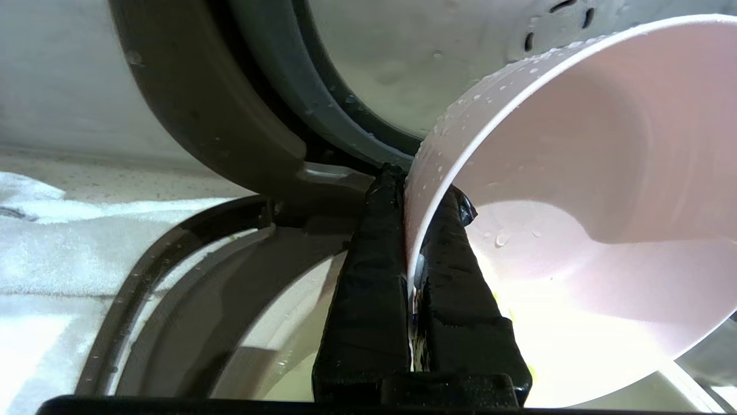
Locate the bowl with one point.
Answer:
(576,173)

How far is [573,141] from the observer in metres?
0.162
